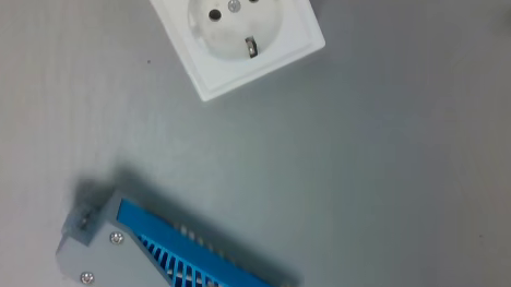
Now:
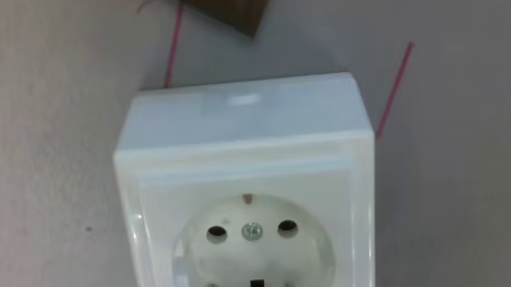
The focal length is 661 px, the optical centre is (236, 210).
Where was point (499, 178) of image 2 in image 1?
out of view
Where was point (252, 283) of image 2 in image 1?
[246, 40]
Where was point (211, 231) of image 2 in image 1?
[211, 16]
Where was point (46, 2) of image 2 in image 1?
out of view
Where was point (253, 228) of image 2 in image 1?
[234, 4]
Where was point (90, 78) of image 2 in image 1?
out of view
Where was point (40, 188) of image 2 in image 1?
[112, 43]
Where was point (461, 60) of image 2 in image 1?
out of view
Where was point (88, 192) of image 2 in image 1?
[140, 36]
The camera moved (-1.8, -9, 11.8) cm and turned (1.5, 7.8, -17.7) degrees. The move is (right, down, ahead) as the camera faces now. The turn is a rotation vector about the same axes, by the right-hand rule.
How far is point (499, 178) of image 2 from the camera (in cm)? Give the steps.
In image 1: out of view, so can't triangulate
Depth by eye ~ 20.6 cm
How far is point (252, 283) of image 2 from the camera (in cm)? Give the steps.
In image 1: (246, 40)
Lens distortion: small
Without the rotation = (246, 40) rotated by (-1.5, -7.8, 17.7) degrees = (206, 55)
Disparity in y = 55 - 283 = -228 px
Pixels from centre = 55 - 210 = -155 px
Depth = (focal length * move down - pixels from centre * move ahead) / disparity = (661 * (-9) - (-155) * 11.8) / (-228) = (-5949 - (-1829)) / (-228) = -4120 / (-228) = 18.1 cm
